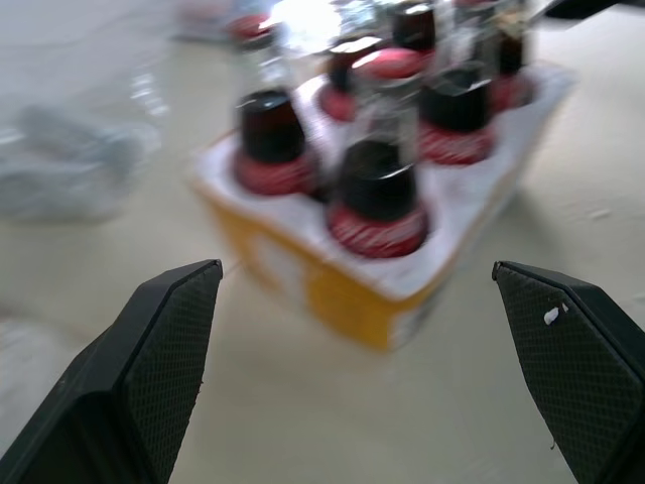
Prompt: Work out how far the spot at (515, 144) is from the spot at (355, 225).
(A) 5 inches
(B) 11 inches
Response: A

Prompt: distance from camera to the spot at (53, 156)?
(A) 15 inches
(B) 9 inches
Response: A

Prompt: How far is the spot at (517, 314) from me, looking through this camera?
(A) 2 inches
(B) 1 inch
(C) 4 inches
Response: C

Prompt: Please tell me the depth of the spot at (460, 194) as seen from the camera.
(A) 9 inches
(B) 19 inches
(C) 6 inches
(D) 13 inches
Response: A

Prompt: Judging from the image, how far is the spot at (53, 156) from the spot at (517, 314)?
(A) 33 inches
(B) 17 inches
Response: B

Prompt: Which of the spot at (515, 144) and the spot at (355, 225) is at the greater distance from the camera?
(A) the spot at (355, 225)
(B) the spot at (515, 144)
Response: B

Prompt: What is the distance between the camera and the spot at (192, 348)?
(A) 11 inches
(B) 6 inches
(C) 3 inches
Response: C

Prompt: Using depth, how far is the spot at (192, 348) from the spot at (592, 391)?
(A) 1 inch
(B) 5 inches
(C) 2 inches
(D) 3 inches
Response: D

